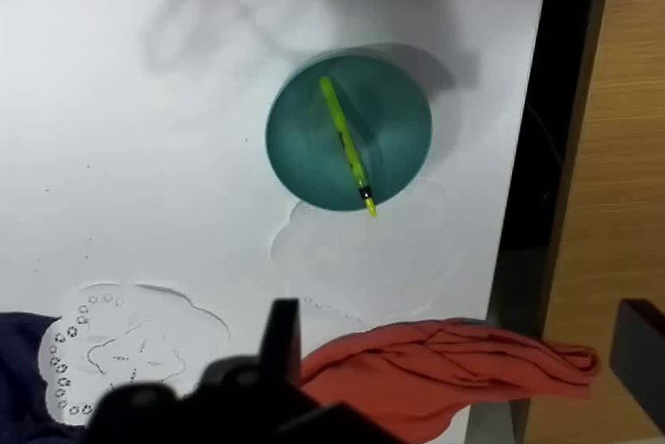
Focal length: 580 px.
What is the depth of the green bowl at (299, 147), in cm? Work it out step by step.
Real size: about 17.4 cm
Edges: (304, 201), (393, 62)
Size in the image = sqrt((393 - 304)^2 + (201 - 62)^2) = 165 px
Distance from the camera = focal length * real size / size in the image = 580 * 17.4 / 165 = 61.2 cm
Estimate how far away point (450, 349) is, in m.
0.827
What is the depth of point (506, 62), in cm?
64.2
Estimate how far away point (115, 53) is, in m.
0.570
